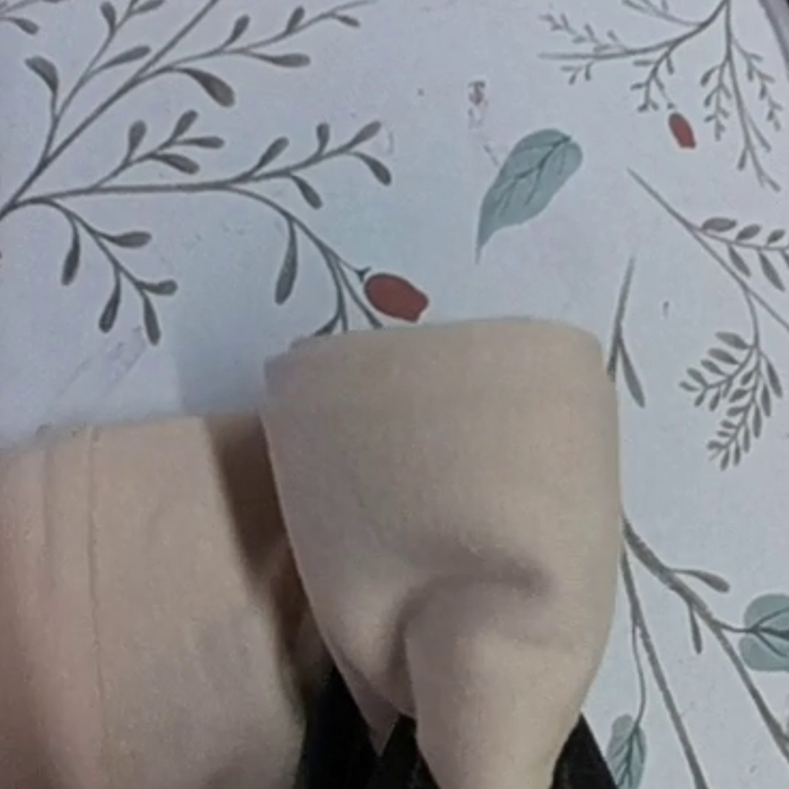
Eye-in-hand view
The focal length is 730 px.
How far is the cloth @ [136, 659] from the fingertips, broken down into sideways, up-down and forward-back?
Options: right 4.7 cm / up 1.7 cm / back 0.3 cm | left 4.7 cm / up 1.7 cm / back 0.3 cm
left 4.7 cm / up 1.7 cm / back 0.3 cm

